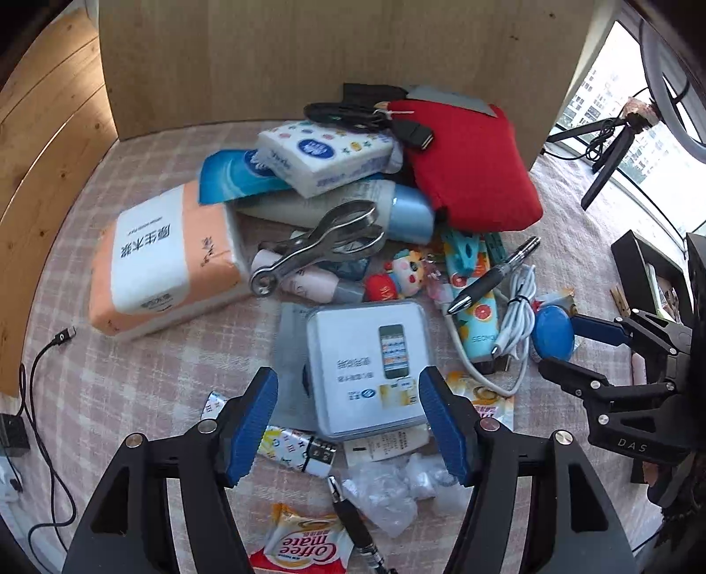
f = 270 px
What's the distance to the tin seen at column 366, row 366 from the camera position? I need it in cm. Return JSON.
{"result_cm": 13.2}
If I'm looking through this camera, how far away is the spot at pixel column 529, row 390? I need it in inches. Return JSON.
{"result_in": 6.4}
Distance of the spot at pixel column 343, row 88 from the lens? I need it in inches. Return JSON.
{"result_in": 8.0}
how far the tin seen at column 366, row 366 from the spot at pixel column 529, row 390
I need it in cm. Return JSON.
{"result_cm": 13.6}
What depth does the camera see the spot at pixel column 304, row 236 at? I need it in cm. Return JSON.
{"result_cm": 15.8}
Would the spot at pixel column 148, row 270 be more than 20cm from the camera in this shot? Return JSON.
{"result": false}
